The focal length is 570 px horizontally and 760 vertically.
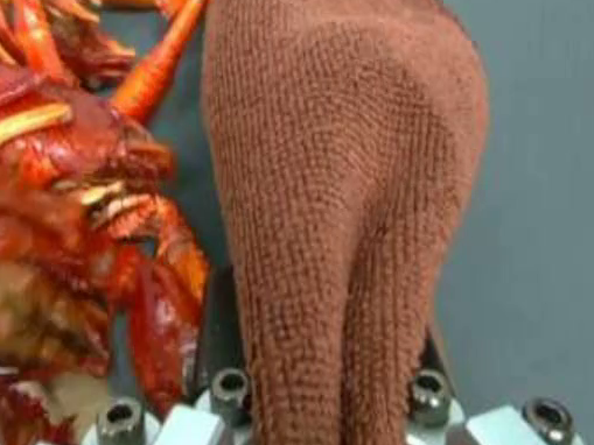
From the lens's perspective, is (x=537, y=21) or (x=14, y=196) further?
(x=537, y=21)

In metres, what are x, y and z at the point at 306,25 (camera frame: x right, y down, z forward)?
(0.002, -0.033, 0.129)

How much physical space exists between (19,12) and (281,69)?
7.7cm

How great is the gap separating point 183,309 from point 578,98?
0.545ft

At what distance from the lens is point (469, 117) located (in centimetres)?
13.1

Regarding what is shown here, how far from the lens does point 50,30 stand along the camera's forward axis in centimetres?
15.2

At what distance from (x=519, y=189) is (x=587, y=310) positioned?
0.035 m

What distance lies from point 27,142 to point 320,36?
0.068 meters

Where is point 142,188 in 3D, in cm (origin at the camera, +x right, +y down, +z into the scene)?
(-3.8, -0.6, 13.7)

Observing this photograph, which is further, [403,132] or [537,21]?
[537,21]

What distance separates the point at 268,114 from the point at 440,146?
3.6 cm

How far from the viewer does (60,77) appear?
143 millimetres

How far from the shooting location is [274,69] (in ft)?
0.400

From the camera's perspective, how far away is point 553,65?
9.01 inches

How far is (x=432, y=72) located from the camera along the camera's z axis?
128mm

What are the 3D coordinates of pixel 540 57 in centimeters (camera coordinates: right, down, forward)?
(9.4, -4.8, 22.9)

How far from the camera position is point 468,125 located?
12.9 cm

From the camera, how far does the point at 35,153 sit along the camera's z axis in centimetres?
12.5

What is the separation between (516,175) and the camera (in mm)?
185

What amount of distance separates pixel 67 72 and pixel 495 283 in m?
0.123
